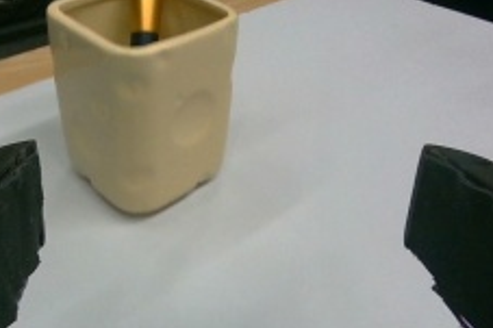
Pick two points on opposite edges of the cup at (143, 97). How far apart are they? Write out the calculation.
Real span ~ 9.7 cm
Edge pixels: (59, 97), (229, 97)
Span in pixels = 229 - 59 = 170 px
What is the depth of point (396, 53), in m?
0.471
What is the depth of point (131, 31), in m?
0.299
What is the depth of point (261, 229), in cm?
28.1
